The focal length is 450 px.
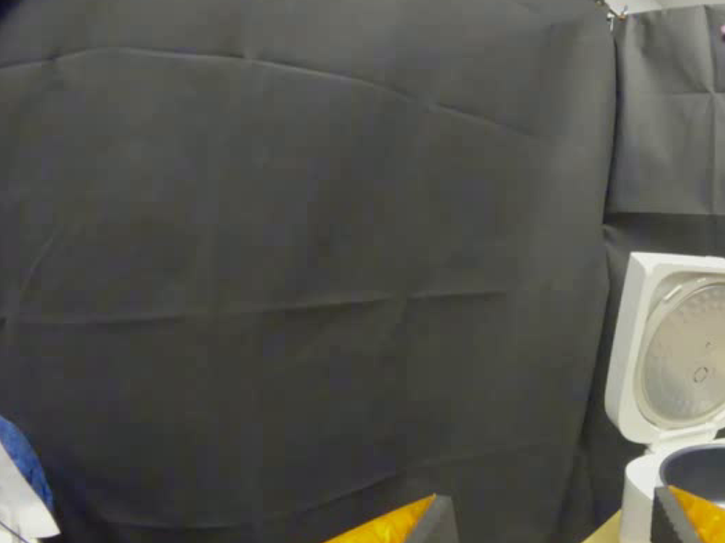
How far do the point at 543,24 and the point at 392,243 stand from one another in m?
0.890

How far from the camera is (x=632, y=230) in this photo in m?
1.047

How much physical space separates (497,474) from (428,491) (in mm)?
205

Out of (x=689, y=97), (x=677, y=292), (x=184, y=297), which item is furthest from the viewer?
(x=689, y=97)

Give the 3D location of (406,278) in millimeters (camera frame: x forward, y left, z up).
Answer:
(852, -84, -15)

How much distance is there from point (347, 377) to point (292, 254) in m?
0.267

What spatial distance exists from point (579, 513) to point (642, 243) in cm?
96.6

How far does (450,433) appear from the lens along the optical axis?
35.33 inches

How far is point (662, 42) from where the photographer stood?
1052mm

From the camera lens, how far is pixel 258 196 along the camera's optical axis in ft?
2.291

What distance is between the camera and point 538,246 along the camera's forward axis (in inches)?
39.83

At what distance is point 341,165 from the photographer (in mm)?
764

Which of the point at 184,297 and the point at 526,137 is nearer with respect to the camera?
the point at 184,297

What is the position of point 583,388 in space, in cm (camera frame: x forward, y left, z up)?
(107.2, -59.7, -37.7)

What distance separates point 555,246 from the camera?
1.036 metres

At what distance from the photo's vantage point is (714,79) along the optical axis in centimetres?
88.0

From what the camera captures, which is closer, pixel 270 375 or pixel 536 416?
pixel 270 375

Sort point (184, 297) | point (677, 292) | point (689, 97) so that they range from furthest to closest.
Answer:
point (689, 97)
point (184, 297)
point (677, 292)

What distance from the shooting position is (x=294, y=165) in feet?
2.369

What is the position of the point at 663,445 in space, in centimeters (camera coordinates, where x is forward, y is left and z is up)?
(45.7, -39.4, -27.9)

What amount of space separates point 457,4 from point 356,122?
465mm

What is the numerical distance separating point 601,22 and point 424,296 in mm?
1299
